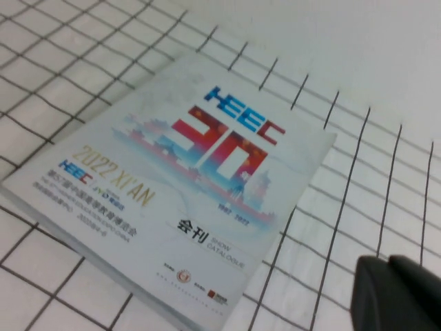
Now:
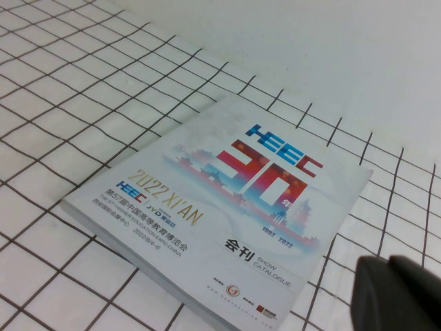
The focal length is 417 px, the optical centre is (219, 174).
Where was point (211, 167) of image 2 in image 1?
[165, 140]
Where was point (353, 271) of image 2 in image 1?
[310, 245]
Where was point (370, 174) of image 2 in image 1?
[333, 139]
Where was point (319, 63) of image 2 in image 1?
[285, 16]
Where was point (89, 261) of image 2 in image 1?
[30, 251]
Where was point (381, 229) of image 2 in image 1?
[340, 200]
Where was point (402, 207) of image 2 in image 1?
[364, 174]
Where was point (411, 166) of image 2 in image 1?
[376, 128]
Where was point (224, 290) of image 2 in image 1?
[175, 276]
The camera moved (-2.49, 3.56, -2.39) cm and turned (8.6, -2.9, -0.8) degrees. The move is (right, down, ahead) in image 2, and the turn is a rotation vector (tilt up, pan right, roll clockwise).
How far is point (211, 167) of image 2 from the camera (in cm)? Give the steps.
Match in image 1: (165, 140)
Lens distortion: small
Without the rotation = (165, 140) rotated by (-8.6, 2.9, 0.8) degrees = (186, 202)
Parallax in y = 202 - 167 = 35 px
Pixels from centre = 202 - 174 = 28 px
Depth = (focal length * move down - pixels from centre * move ahead) / parallax = (417 * 3.56 - 28 * (-2.39)) / 35 = (1484.52 - (-66.92)) / 35 = 1551.44 / 35 = 44.3 cm
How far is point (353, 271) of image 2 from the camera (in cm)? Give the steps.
Match in image 1: (310, 245)
Lens distortion: small
Without the rotation = (310, 245) rotated by (-8.6, 2.9, 0.8) degrees = (335, 314)
Parallax in y = 314 - 271 = 43 px
Pixels from centre = 314 - 174 = 140 px
Depth = (focal length * move down - pixels from centre * move ahead) / parallax = (417 * 3.56 - 140 * (-2.39)) / 43 = (1484.52 - (-334.6)) / 43 = 1819.12 / 43 = 42.3 cm
